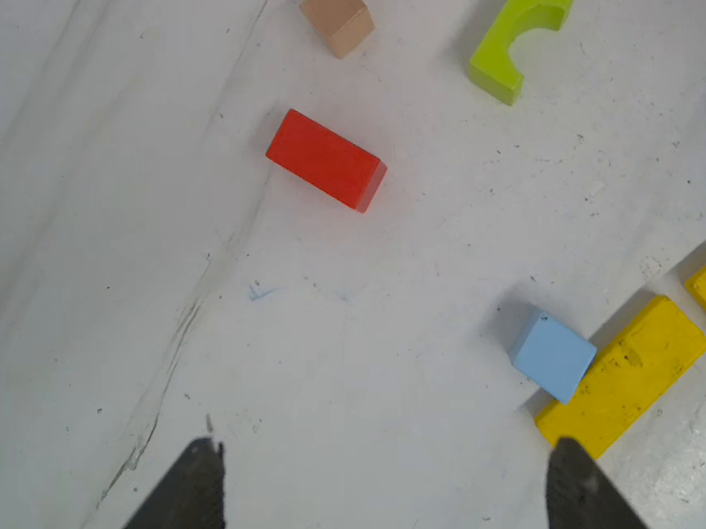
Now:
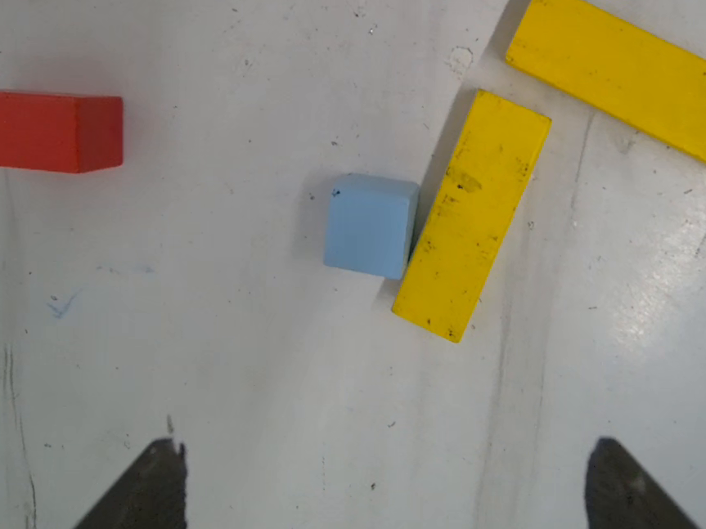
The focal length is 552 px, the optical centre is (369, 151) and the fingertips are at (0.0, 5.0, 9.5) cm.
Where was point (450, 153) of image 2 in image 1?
[625, 330]
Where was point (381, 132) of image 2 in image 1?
[571, 288]
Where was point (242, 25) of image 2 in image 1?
[499, 165]
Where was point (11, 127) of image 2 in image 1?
[317, 152]
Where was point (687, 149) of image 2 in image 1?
out of view
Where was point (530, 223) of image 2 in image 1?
[660, 411]
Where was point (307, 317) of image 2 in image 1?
[455, 397]
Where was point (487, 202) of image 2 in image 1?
[641, 378]
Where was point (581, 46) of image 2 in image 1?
out of view
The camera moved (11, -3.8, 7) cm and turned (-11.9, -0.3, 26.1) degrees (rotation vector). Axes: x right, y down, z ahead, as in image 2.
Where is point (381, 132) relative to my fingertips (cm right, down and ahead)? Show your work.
Match in image 1: (571, 288)
Lens distortion: small
Without the rotation = (571, 288) rotated by (11.9, 0.3, -26.1) degrees = (586, 73)
Parallax in x = 586 − 381 = 205 px
Pixels from centre = 586 − 369 = 217 px
Depth = (focal length × move right − pixels from centre × move ahead) / parallax = (552 × 11 − 217 × 7) / 205 = (6072 − 1519) / 205 = 4553 / 205 = 22.2 cm
Right of the camera = (x − centre x) × depth / focal length = (381 − 369) × 22.2 / 552 = 0.5 cm
Down from the camera = (y − centre y) × depth / focal length = (132 − 151) × 22.2 / 552 = -0.8 cm
From the fingertips = (right, down, depth) − fingertips = (0.5, -0.8, 22.2) − (0.0, 5.0, 9.5) = (0.5, -5.8, 12.7) cm
Between the fingers? no
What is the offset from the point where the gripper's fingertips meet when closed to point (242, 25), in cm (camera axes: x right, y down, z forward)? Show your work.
Match in image 1: (499, 165)
Lens distortion: small
Without the rotation = (499, 165) rotated by (11.9, 0.3, -26.1) degrees = (472, -8)
Parallax in x = 472 − 242 = 230 px
Pixels from centre = 472 − 369 = 103 px
Depth = (focal length × move right − pixels from centre × move ahead) / parallax = (552 × 11 − 103 × 7) / 230 = (6072 − 721) / 230 = 5351 / 230 = 23.3 cm
Right of the camera ≈ -5.4 cm
Down from the camera ≈ -5.0 cm
From the fingertips = (right, down, depth) − fingertips = (-5.4, -5.0, 23.3) − (0.0, 5.0, 9.5) = (-5.4, -10.0, 13.8) cm
Between the fingers? no
